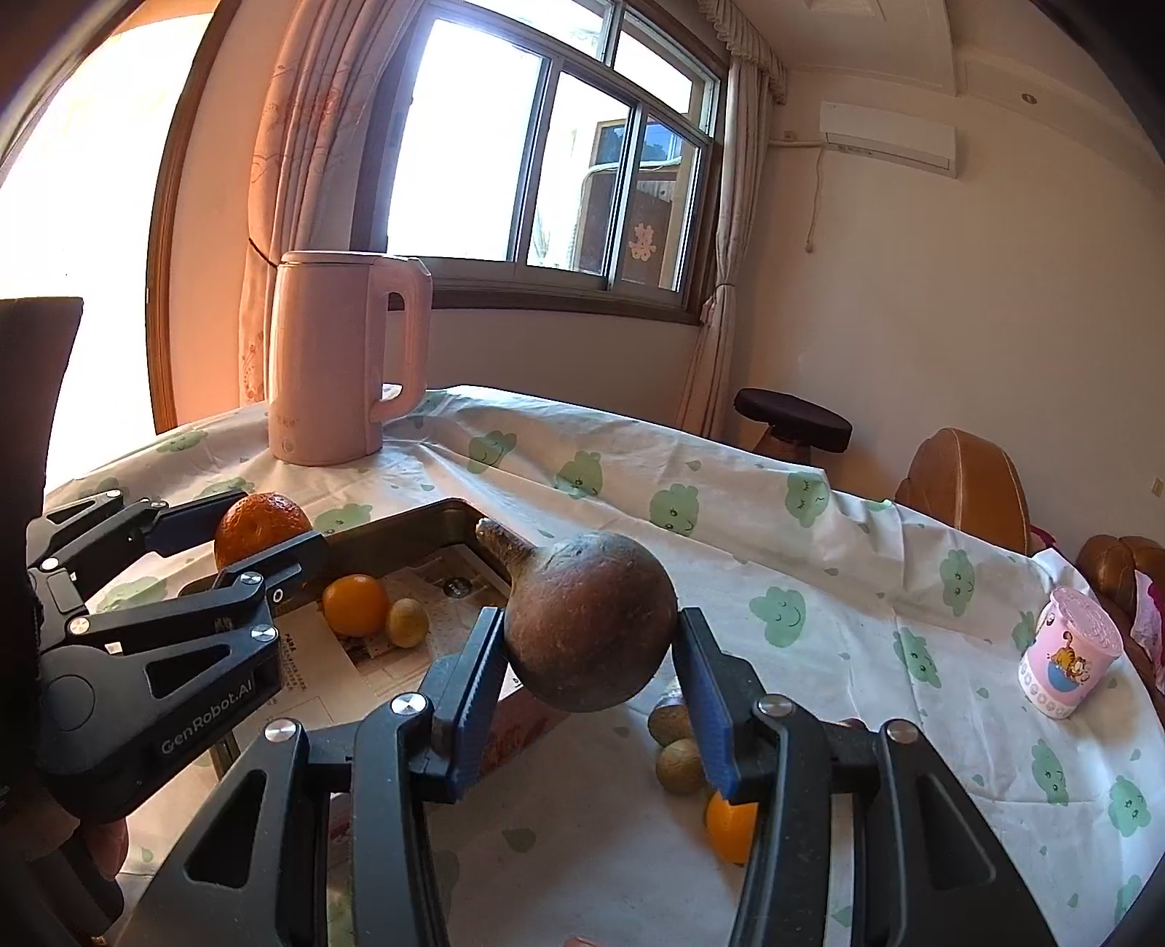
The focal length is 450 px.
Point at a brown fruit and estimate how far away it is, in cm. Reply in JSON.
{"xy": [592, 603], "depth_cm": 9.5}
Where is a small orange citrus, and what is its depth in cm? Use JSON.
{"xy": [354, 603], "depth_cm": 21.0}
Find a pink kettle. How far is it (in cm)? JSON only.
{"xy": [329, 310], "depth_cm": 34.1}
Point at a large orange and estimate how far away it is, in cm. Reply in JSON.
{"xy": [261, 521], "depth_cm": 13.8}
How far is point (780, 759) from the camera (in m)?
0.058
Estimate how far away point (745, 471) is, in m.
0.392
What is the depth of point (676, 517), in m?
0.384
